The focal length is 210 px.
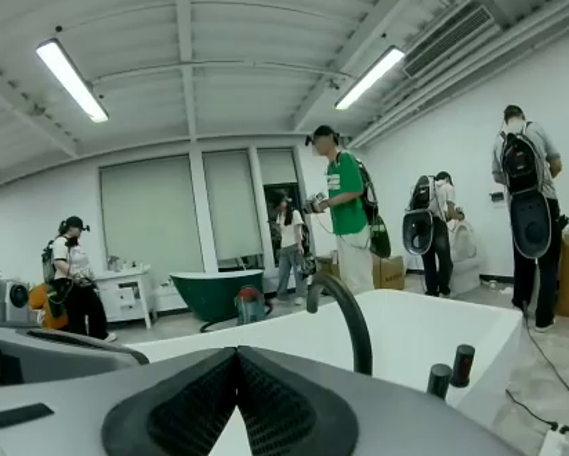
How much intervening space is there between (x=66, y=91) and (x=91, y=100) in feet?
1.90

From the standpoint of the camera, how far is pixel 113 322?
7.444ft

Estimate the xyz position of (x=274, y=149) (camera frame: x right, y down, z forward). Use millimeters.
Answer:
(-162, -1466, 3847)

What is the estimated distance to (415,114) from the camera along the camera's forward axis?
3.10 metres

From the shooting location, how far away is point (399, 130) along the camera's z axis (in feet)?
11.49

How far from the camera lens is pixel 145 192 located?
2.94 m

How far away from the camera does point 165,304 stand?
2.79m

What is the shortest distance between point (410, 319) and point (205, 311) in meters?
2.32

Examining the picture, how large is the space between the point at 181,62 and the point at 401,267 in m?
3.60

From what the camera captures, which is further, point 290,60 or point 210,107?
point 210,107

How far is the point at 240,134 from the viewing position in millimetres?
3487

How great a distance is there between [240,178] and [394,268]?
2.76 metres

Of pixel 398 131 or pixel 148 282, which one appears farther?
pixel 398 131

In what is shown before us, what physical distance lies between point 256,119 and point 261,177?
3.303ft

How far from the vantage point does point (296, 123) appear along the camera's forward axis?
3.48 m

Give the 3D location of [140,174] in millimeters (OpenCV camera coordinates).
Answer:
(-2362, -949, 2918)

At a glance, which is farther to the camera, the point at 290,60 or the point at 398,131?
the point at 398,131

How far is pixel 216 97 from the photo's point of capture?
8.304 ft

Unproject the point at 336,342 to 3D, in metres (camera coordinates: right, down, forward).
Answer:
(0.291, 0.587, 1.017)

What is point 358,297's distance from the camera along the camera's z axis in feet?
3.74

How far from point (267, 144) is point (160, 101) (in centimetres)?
193.4

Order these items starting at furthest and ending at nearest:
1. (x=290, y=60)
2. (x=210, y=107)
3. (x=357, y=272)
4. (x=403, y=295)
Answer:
1. (x=210, y=107)
2. (x=290, y=60)
3. (x=357, y=272)
4. (x=403, y=295)

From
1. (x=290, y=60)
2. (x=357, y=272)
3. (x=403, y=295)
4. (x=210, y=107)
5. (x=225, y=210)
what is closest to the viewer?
(x=403, y=295)
